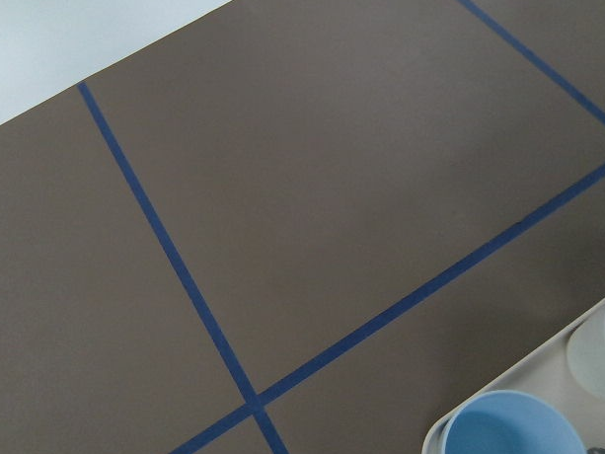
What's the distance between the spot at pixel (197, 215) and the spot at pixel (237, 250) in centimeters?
about 5.4 cm
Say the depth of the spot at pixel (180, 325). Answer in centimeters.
about 38.6 cm
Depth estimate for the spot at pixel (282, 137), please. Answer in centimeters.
about 45.2 cm
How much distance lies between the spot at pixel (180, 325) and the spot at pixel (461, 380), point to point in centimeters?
about 22.9 cm
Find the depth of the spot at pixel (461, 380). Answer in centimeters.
about 34.3 cm
